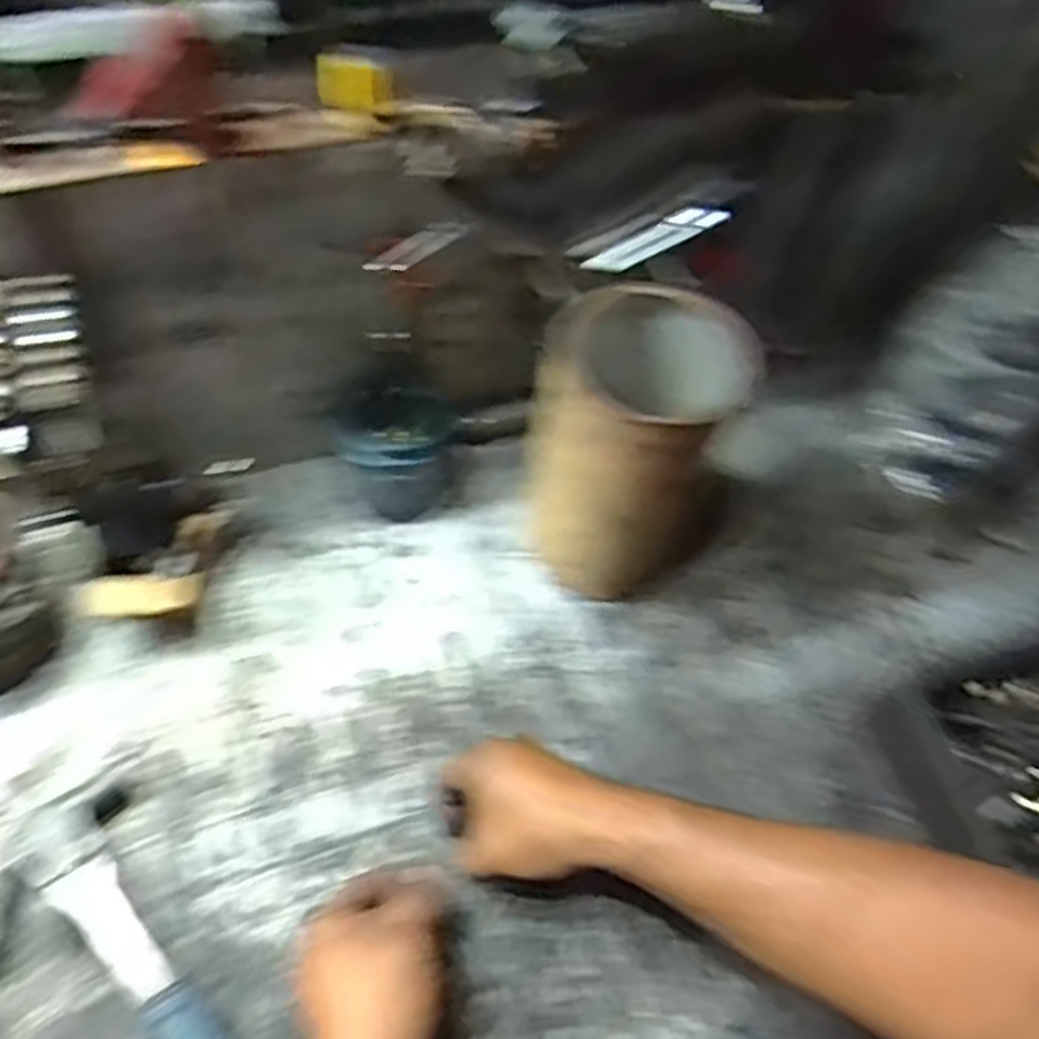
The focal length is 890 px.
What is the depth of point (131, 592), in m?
0.67
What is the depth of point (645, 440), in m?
0.62
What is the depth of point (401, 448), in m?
0.73
